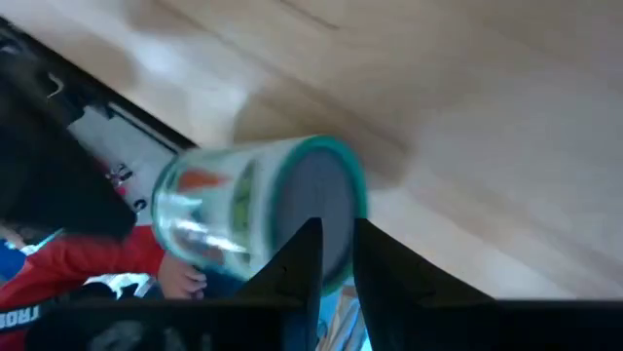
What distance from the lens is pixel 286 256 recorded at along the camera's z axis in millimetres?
70

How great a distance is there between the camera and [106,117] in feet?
0.773

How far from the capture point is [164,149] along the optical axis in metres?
0.228

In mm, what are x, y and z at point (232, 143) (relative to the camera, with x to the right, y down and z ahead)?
(-46, -18, 187)

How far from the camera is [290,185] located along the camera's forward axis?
10.6 cm

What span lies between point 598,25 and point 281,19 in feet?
0.284

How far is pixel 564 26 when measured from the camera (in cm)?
7.1

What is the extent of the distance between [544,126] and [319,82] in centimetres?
7.3

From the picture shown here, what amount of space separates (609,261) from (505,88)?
0.240 feet

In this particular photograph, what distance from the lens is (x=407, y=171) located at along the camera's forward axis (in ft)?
0.414

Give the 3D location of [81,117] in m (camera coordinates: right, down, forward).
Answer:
(-0.171, -0.042, 0.233)

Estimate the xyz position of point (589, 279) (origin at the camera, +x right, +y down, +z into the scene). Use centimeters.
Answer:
(10.2, 3.8, 11.4)

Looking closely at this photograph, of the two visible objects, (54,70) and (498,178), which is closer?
(498,178)

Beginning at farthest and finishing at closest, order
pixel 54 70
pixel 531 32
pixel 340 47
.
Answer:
pixel 54 70, pixel 340 47, pixel 531 32

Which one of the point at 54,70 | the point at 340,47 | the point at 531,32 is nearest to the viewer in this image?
the point at 531,32

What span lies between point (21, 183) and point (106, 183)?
0.025 m

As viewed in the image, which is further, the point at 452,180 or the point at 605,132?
the point at 452,180

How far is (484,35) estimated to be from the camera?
0.263 feet

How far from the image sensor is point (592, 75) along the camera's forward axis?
7.4 cm

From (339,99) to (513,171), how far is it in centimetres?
6.4

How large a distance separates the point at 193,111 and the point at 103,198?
3.18 inches

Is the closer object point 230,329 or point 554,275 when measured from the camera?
point 230,329

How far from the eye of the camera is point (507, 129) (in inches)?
3.68
